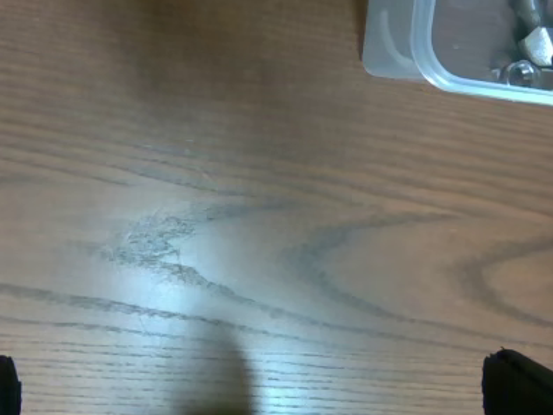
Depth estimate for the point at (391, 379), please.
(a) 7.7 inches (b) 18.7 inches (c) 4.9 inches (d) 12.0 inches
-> d
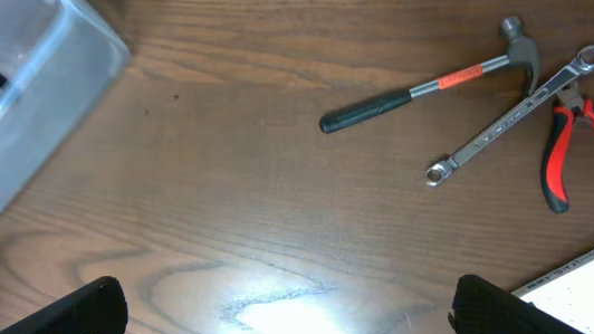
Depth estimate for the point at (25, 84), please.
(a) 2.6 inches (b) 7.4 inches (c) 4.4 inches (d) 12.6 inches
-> d
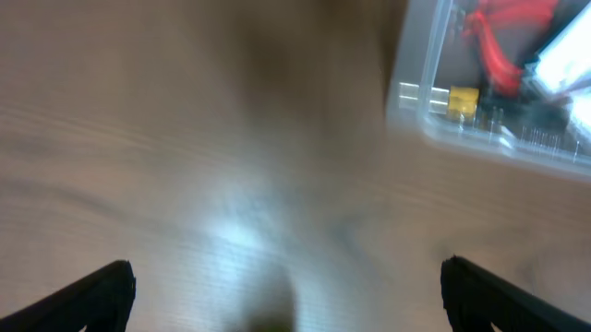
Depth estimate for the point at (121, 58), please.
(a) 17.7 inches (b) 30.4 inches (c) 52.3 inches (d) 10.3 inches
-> d
